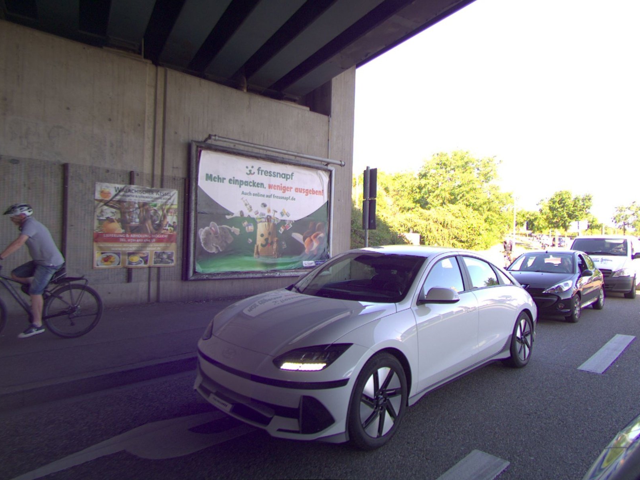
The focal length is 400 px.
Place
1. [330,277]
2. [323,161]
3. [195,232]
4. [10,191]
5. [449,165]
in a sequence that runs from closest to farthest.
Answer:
[330,277]
[10,191]
[195,232]
[323,161]
[449,165]

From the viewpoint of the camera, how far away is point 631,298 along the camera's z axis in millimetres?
11311

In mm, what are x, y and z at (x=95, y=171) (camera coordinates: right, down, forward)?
(-3977, -1161, 6941)

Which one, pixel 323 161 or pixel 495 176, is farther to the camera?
pixel 495 176

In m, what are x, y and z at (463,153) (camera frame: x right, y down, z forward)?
(21.28, -12.42, 59.15)

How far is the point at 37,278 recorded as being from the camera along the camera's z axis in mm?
5039

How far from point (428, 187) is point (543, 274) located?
176 feet

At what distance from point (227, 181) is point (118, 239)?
245 centimetres

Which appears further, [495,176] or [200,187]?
[495,176]

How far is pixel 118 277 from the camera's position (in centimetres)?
722

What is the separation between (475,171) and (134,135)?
54.7m

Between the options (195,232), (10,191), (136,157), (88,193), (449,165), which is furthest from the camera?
(449,165)

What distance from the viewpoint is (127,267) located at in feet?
24.0

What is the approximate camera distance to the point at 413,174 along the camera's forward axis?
65292 mm

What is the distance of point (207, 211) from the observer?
26.8ft

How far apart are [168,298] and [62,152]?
10.2 feet

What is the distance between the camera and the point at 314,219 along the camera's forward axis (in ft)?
33.0

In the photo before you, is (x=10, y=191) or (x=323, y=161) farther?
(x=323, y=161)

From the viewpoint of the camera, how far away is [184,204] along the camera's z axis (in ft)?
26.2

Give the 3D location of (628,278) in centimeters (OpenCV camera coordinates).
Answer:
(876, 104, 1148)

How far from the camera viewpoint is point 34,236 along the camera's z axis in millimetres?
4749

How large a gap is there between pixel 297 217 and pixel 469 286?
5.93 meters

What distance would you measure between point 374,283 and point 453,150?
2322 inches
